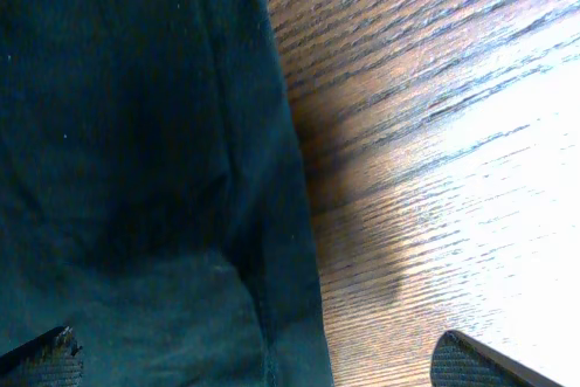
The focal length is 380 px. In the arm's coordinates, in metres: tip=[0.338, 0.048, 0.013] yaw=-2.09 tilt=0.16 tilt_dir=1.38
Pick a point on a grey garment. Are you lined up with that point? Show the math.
Grey garment: at (97, 208)
Going straight down, the gripper lands at: (267, 291)
Offset right in the image ≈ -0.050 m
Offset up in the image ≈ 0.025 m
Image right, in the arm's axes = (cos(yaw), sin(yaw)) = (cos(-2.09), sin(-2.09)) = (-0.496, -0.868)
Image up, in the arm's axes = (-sin(yaw), cos(yaw)) = (0.868, -0.496)
Move = offset right × image right + offset up × image up = -0.050 × (-0.496, -0.868) + 0.025 × (0.868, -0.496) = (0.046, 0.031) m
Target = tip + move = (0.338, 0.048) + (0.046, 0.031) = (0.384, 0.079) m
Length of the move = √(0.046² + 0.031²) = 0.055 m
Lined up (within 0.02 m)? 0.055 ≥ 0.02, so no
